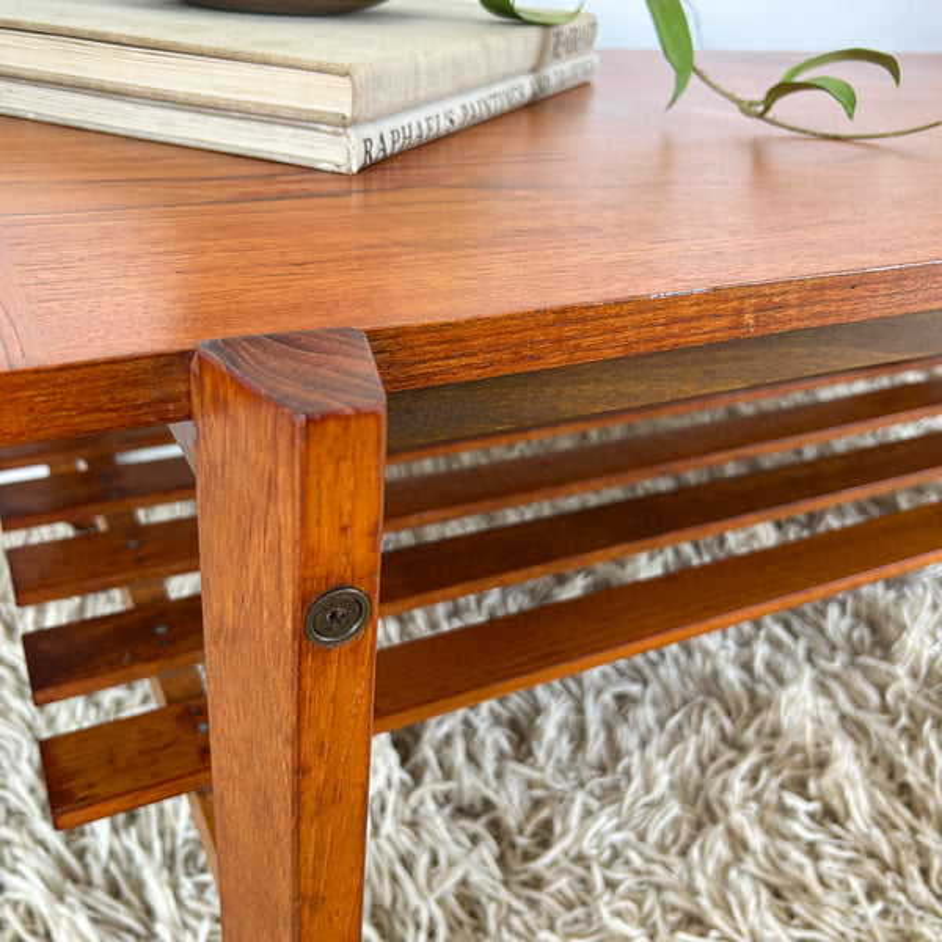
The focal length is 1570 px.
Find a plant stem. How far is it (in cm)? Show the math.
Pixel: (795, 127)
Edges: (694, 74), (939, 124)
Span in the image = sqrt((939 - 694)^2 + (124 - 74)^2) = 250 px
Actual span ≈ 16.6 cm
Distance from the camera = focal length * actual span / span in the image = 1570 * 16.6 / 250 = 104.2 cm
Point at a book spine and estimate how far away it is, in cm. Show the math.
Pixel: (467, 66)
Edges: (354, 101), (595, 29)
Span in the image = sqrt((595 - 354)^2 + (101 - 29)^2) = 252 px
Actual span ≈ 15.4 cm
Distance from the camera = focal length * actual span / span in the image = 1570 * 15.4 / 252 = 95.9 cm
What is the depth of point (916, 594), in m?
1.227
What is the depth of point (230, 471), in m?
0.639
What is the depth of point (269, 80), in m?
0.841
